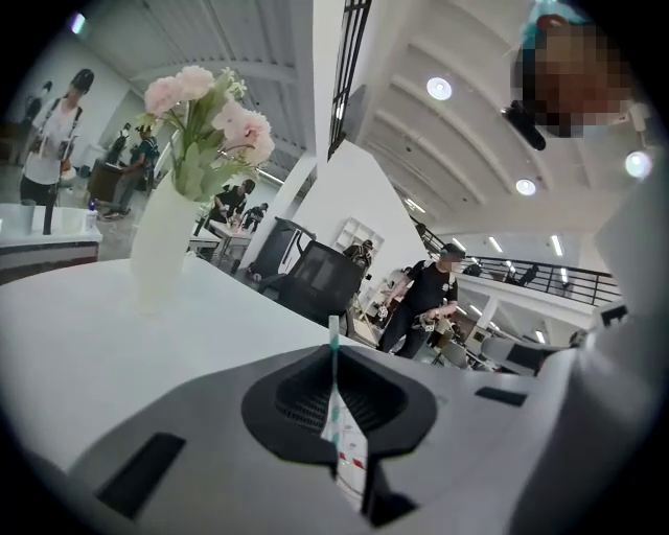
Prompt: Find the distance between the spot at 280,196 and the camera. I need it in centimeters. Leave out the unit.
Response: 278.4

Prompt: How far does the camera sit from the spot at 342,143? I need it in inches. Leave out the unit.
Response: 142.9

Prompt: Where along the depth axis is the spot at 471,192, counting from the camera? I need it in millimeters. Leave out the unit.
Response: 5402

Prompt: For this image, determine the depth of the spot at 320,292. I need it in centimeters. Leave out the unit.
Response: 111.9

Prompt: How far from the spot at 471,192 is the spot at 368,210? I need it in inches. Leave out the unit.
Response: 231.9

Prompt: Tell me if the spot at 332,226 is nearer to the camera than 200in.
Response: yes

